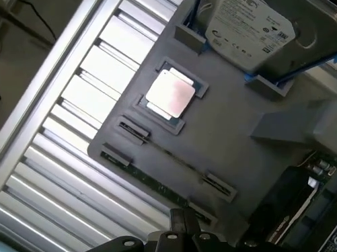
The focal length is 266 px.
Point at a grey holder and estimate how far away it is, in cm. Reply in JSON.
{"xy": [230, 134], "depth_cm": 29.2}
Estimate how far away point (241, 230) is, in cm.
26.1
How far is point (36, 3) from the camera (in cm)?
108.9
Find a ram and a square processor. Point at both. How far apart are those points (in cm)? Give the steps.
Ram: pixel (157, 183), depth ≈ 29.1 cm
Square processor: pixel (171, 95), depth ≈ 27.7 cm
Difference across the image ≈ 9.6 cm
Depth difference = 29.1 - 27.7 = 1.4 cm
Total distance = sqrt(difference across the image^2 + depth difference^2) = sqrt(9.6^2 + 1.4^2) = 9.7 cm
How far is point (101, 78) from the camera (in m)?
0.298
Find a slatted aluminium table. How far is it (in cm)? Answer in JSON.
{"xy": [82, 107], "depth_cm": 29.9}
